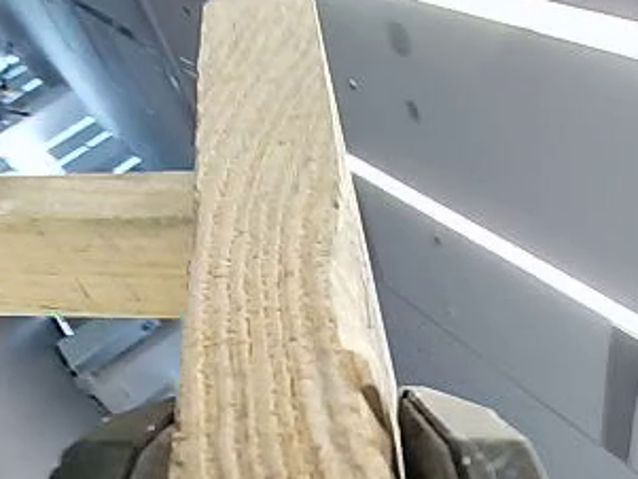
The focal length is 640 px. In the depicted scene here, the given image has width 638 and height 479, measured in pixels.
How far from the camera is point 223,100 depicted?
0.137 meters

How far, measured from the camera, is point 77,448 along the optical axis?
70 mm

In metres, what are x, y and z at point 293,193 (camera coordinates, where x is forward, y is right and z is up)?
(0.115, -0.004, 0.007)

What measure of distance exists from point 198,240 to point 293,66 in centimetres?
5.0

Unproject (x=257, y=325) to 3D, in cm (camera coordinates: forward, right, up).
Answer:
(9.2, -0.9, -1.2)

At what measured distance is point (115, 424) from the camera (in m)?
0.077

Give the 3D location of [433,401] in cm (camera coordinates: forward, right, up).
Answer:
(8.2, 1.5, -2.1)

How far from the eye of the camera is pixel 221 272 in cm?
10.2

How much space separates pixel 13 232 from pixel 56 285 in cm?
1.5

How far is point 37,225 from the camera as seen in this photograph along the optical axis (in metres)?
0.150

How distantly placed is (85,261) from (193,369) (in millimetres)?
76

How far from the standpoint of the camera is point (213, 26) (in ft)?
0.525

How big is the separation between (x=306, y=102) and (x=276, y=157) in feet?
0.054

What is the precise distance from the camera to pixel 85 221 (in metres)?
0.147

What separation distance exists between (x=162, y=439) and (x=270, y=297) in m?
0.029

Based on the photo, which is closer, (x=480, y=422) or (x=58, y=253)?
(x=480, y=422)

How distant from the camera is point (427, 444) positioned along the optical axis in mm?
73

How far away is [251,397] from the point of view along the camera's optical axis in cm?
8.2

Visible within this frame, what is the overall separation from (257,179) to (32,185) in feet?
0.230
